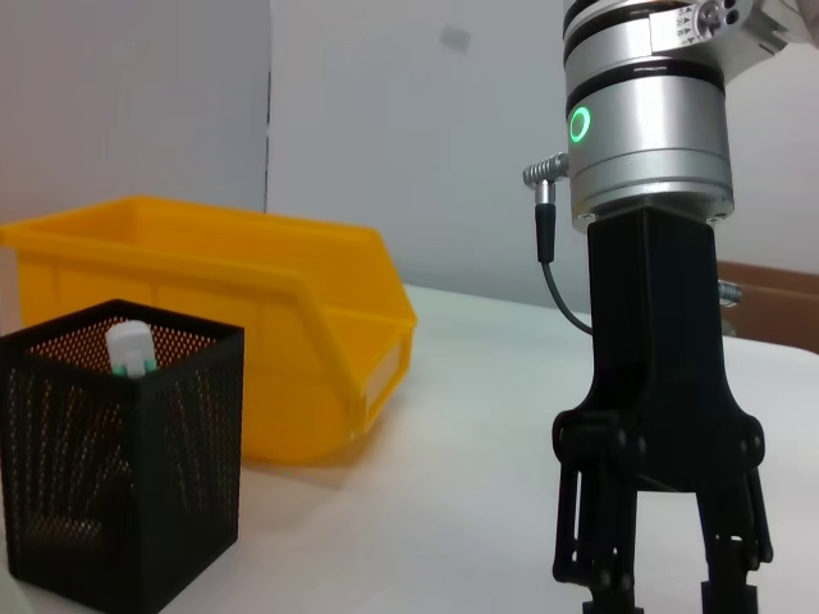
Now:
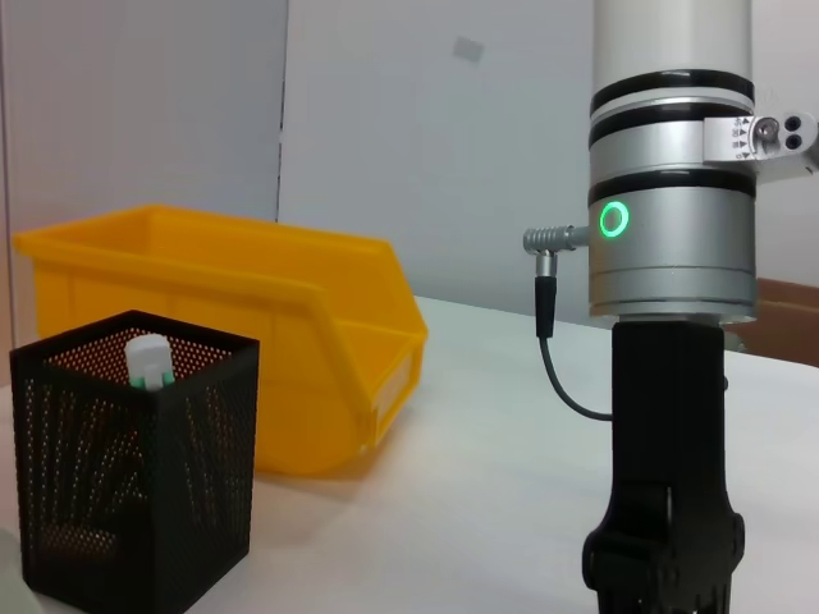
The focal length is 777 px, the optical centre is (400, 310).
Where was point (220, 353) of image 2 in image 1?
[205, 341]
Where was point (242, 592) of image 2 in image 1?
[231, 579]
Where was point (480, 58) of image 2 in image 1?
[467, 47]
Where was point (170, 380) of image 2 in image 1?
[153, 368]
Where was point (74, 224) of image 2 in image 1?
[58, 215]
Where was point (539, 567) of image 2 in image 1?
[528, 549]
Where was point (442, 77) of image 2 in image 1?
[429, 64]
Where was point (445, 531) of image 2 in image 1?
[435, 516]
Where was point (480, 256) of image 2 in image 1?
[471, 244]
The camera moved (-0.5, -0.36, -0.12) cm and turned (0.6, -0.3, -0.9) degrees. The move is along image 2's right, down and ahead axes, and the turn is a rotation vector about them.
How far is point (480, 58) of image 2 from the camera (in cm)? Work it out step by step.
Match in image 1: (467, 47)
Lens distortion: small
With the camera's turn undone = (467, 47) rotated by (-0.6, 0.3, 0.9) degrees = (475, 57)
Parallax in x = 475 - 480 = -5 px, too small to triangulate
Depth ≈ 82.8 cm
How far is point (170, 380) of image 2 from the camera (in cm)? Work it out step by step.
Match in image 1: (153, 368)
Lens distortion: small
With the camera's turn undone = (153, 368) rotated by (-0.6, 0.3, 0.9) degrees = (156, 372)
Parallax in x = 156 - 170 = -14 px
Pixels from centre = 156 - 400 = -244 px
Depth = (focal length * move right - pixels from centre * move ahead) / parallax = (777 * (-0.5) - (-244) * (-0.12)) / (-14) = (-388.5 - 29.28) / (-14) = -417.78 / (-14) = 29.8 cm
